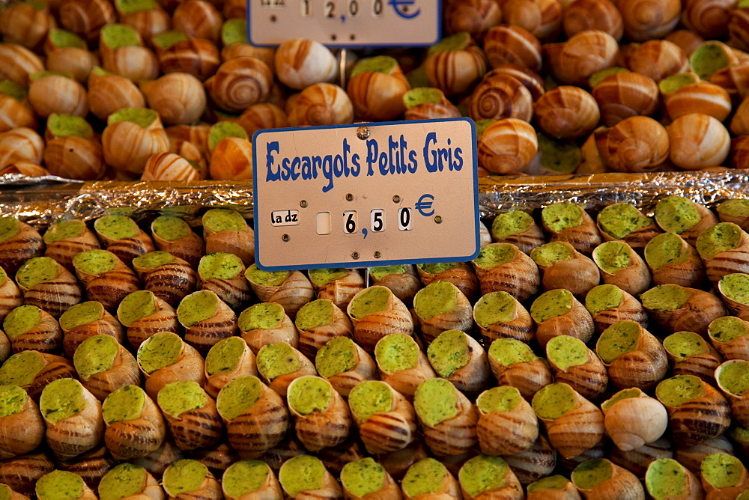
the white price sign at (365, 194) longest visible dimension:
4.0 inches
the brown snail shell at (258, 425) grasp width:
1.1 inches
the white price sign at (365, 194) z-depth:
18.3 inches
